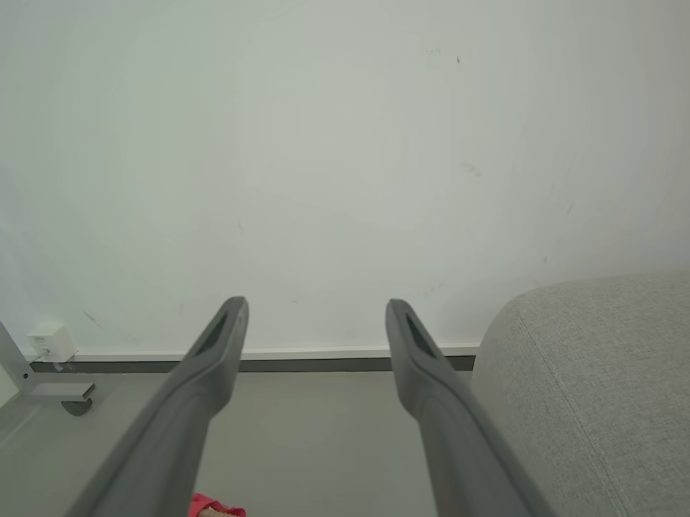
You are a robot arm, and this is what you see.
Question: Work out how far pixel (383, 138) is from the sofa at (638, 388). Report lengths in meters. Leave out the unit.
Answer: 0.473

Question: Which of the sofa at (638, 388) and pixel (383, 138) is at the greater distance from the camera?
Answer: pixel (383, 138)

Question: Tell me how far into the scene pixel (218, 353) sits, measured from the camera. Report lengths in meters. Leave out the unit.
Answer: 0.081

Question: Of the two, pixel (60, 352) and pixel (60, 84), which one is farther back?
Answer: pixel (60, 352)

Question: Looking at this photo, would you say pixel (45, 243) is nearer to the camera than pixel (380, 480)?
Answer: No.

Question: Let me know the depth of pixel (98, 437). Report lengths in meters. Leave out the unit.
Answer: 0.708

